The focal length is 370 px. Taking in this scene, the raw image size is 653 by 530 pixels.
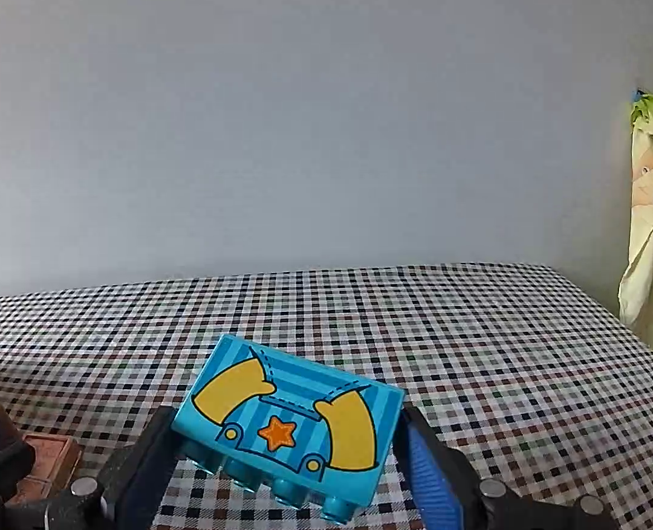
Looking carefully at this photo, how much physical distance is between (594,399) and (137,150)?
0.480 meters

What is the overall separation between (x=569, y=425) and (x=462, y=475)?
18.2 cm

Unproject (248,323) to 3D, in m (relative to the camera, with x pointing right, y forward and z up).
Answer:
(-0.064, 0.300, -0.047)

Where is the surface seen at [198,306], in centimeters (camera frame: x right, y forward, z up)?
(-11.5, 32.3, -3.6)

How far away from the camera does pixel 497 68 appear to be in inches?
15.84

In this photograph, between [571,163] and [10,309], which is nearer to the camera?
[10,309]

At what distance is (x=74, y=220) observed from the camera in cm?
35.3

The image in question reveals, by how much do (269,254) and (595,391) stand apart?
372mm

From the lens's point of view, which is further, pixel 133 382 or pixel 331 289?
pixel 331 289

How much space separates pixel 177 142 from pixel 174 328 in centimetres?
20.7

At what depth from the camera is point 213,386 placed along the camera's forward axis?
0.337 ft

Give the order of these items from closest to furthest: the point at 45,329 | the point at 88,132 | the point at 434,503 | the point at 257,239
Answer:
1. the point at 434,503
2. the point at 45,329
3. the point at 88,132
4. the point at 257,239

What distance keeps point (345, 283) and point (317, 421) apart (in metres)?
0.277

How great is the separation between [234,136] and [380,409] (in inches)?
14.18

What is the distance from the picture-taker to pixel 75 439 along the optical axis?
16.7cm

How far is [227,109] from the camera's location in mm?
374

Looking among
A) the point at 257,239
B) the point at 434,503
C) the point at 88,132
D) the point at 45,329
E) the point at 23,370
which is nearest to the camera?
the point at 434,503

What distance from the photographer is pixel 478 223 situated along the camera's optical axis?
18.40 inches

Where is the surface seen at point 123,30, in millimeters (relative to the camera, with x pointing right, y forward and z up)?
(-202, 296, 260)

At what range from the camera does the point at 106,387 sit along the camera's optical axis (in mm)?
213

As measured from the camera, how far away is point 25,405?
185 millimetres

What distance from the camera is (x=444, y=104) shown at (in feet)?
1.356

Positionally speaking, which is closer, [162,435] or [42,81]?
[162,435]
